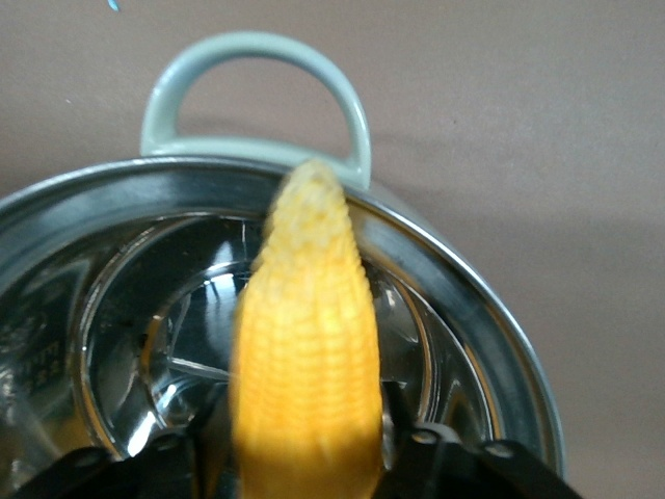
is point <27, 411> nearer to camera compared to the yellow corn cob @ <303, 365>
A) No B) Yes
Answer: A) No
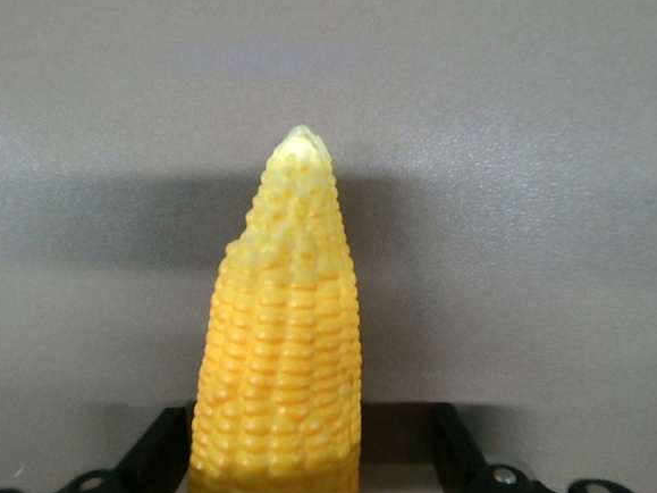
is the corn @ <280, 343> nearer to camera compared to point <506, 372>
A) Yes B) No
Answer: A) Yes
